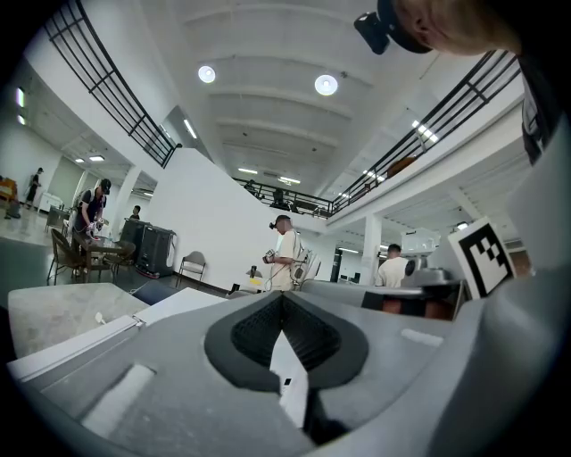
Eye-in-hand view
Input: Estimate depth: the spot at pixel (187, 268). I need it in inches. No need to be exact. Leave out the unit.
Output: 102
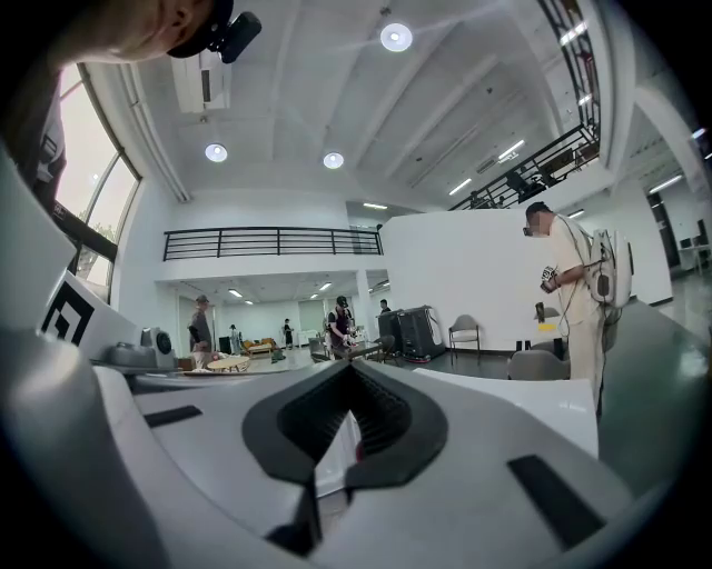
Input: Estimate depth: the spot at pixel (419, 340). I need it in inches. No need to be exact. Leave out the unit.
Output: 119
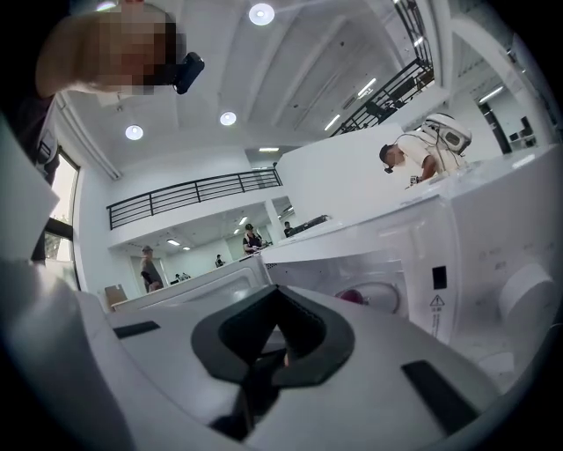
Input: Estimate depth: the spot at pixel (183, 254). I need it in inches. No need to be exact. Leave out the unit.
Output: 256
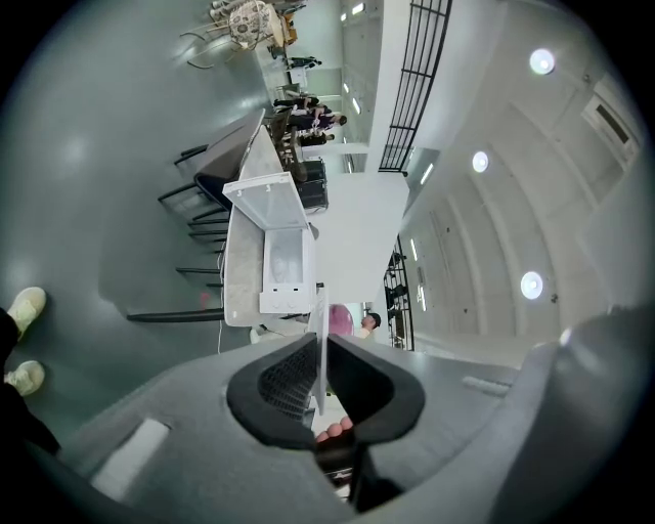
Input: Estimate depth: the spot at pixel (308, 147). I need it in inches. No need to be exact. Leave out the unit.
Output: 155
